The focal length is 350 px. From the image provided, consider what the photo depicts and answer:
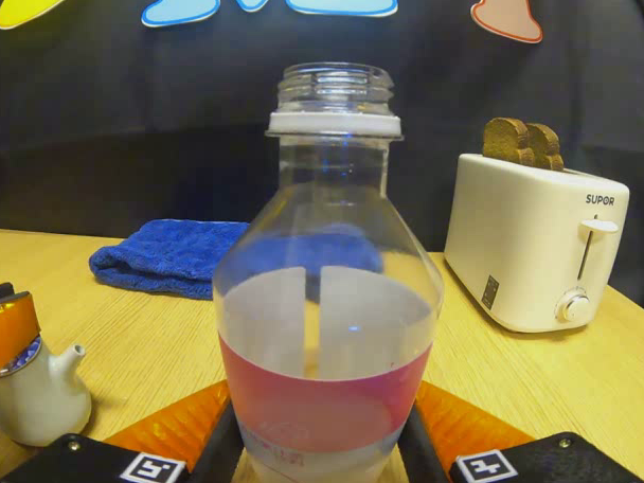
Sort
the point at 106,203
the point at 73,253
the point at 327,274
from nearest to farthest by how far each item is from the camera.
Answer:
the point at 327,274
the point at 73,253
the point at 106,203

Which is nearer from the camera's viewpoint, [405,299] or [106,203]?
[405,299]

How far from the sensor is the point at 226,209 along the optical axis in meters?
0.440

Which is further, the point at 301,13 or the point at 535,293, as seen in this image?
the point at 301,13

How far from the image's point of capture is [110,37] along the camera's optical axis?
33.0 centimetres

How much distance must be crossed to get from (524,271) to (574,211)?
69 millimetres

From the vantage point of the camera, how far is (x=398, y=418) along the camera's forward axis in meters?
0.091

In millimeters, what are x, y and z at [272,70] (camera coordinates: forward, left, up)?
(372, 61, 243)

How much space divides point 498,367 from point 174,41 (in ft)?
1.785

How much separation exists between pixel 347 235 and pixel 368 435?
6.7 cm

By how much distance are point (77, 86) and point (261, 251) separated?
20.36 inches

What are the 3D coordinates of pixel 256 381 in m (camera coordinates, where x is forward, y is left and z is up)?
(0.077, 0.016, -0.040)

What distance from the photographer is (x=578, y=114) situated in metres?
0.408

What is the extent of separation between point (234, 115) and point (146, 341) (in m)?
0.316

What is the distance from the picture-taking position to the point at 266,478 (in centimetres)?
10.0

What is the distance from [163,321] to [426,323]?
0.255 m

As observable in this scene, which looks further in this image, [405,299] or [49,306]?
[49,306]

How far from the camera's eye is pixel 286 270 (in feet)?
0.244

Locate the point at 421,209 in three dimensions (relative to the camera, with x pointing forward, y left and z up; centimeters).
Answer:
(45.1, -13.7, 5.0)

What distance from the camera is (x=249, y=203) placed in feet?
1.439

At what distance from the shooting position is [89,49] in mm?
333

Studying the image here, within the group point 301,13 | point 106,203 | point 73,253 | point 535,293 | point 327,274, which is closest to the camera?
point 327,274

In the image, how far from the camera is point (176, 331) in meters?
0.256
